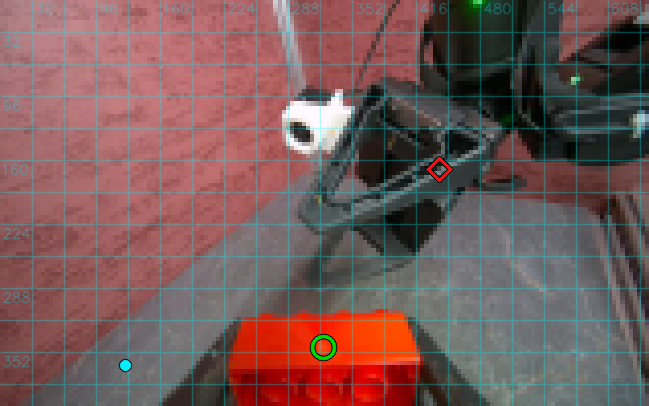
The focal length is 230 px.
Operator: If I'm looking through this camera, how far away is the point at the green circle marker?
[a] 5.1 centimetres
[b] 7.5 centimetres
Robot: b
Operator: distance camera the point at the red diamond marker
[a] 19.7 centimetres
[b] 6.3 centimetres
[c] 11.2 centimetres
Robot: c
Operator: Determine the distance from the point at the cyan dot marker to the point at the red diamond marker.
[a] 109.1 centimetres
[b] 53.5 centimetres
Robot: b
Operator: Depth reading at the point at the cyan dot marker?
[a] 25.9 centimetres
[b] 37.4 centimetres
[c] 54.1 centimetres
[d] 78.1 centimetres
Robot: b
